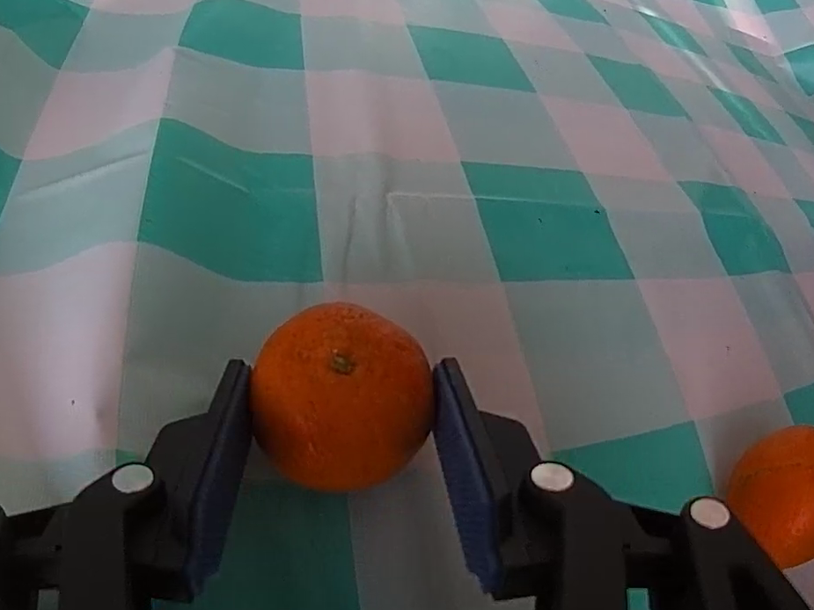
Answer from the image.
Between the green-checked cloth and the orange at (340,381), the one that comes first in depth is the orange.
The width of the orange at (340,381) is 1.5 inches.
